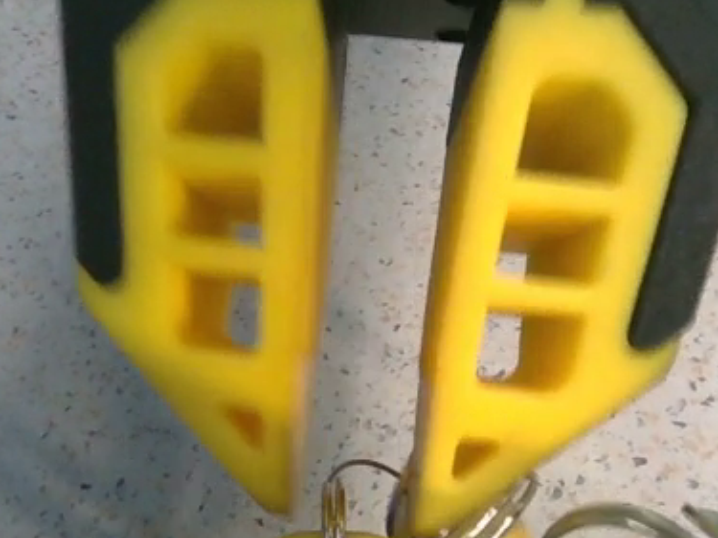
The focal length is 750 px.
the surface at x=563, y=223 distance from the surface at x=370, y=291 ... 6.7 inches.
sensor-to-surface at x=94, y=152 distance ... 3.1 inches.
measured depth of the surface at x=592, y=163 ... 3.2 inches.
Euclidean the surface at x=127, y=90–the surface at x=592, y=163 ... 2.0 inches.
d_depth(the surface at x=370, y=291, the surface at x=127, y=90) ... 6.9 inches.
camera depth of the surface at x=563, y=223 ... 3.2 inches.
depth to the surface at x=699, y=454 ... 8.1 inches.
